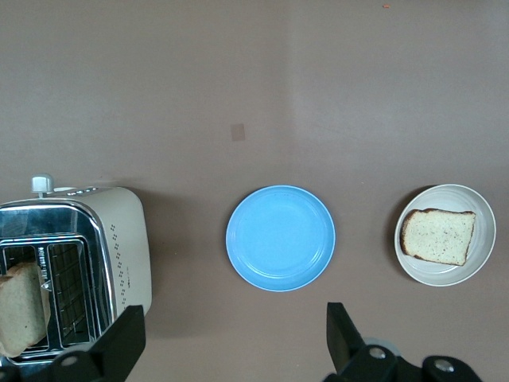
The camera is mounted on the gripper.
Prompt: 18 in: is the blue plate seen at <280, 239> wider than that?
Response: No.

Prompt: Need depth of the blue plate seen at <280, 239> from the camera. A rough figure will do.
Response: 23 in.

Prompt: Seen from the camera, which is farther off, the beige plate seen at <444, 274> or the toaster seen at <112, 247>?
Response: The beige plate.

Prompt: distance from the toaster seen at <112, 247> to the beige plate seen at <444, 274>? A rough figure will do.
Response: 23 in.

